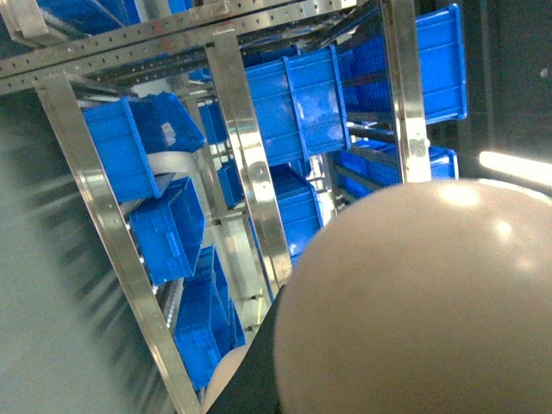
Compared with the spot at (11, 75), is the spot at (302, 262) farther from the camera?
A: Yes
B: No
B
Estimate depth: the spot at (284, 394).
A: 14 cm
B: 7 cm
B
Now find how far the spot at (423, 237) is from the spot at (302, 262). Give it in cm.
3 cm
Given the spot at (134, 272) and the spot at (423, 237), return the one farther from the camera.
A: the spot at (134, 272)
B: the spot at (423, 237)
A
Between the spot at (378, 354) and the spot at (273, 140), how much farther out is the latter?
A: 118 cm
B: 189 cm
A
